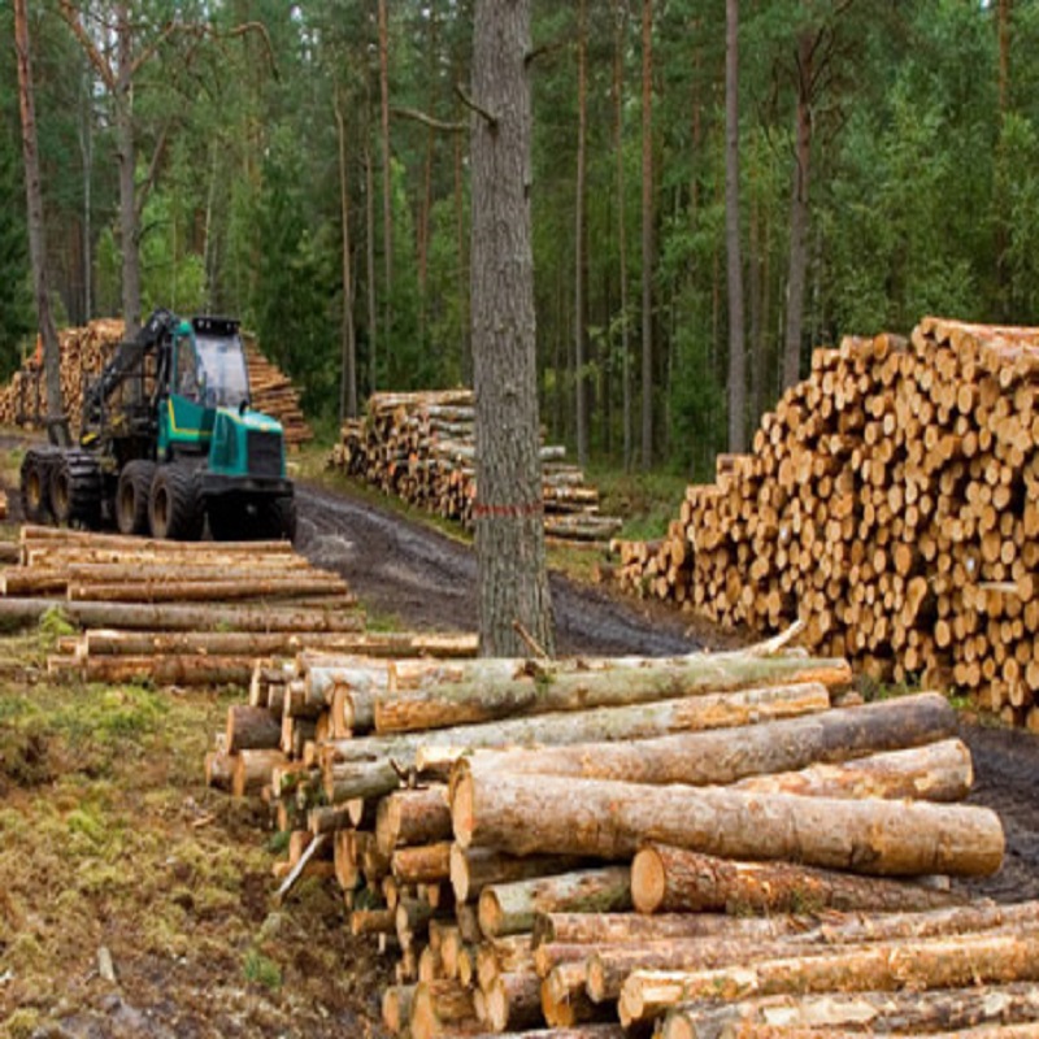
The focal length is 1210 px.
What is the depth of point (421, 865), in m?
4.79
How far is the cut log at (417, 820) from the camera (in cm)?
487.9
